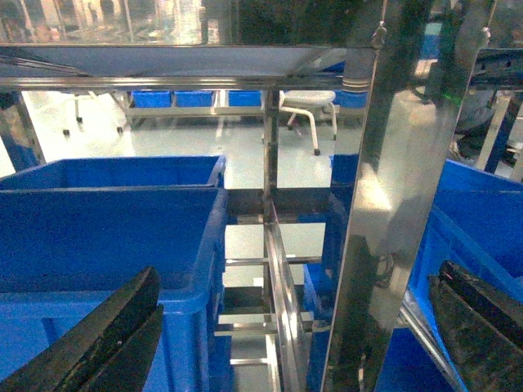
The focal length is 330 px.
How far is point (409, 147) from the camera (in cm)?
13.1
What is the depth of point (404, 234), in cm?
15.1
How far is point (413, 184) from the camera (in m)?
0.139
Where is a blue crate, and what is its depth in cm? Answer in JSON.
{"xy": [111, 175], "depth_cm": 94.6}
